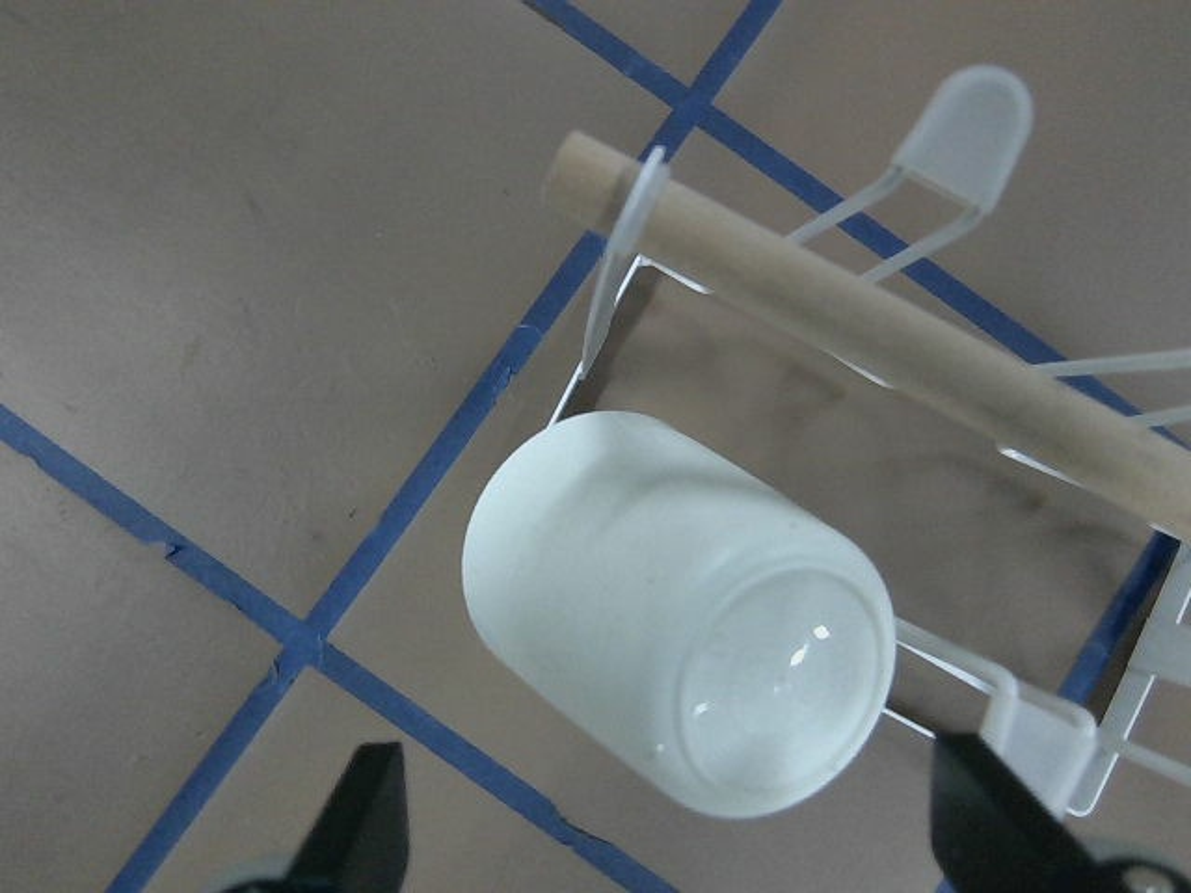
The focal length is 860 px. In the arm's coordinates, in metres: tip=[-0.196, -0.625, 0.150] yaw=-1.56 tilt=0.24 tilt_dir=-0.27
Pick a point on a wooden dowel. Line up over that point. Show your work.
Wooden dowel: at (758, 274)
Spot straight below the gripper: (663, 760)
Gap right in the image ~ 0.015 m
Gap up in the image ~ 0.085 m
Image right, in the arm's axes = (cos(yaw), sin(yaw)) = (cos(-1.56), sin(-1.56)) = (0.011, -1.000)
Image up, in the arm's axes = (-sin(yaw), cos(yaw)) = (1.000, 0.011)
Move = gap right * image right + gap up * image up = 0.015 * (0.011, -1.000) + 0.085 * (1.000, 0.011) = (0.085, -0.014) m
New position = tip + move = (-0.196, -0.625) + (0.085, -0.014) = (-0.111, -0.639) m
Length of the move = sqrt(0.085**2 + (-0.014)**2) = 0.086 m
Lined up already (within 0.02 m)? 0.086 >= 0.02, so no
